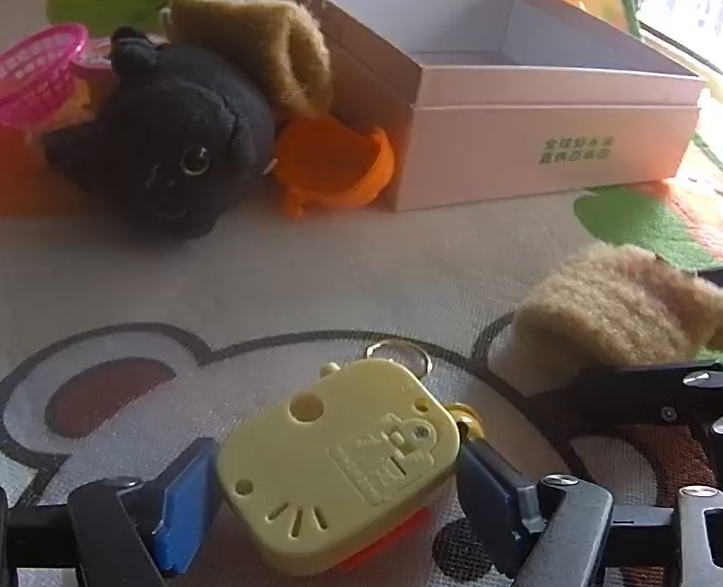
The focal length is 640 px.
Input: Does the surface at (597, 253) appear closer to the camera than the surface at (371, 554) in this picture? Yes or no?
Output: No
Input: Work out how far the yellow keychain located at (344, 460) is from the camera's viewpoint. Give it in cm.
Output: 13.0 cm
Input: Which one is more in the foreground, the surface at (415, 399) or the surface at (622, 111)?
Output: The surface at (415, 399)
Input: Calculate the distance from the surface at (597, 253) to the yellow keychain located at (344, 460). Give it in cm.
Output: 13.6 cm
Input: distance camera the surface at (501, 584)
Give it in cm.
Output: 15.0 cm
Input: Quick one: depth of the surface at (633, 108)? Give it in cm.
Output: 30.0 cm
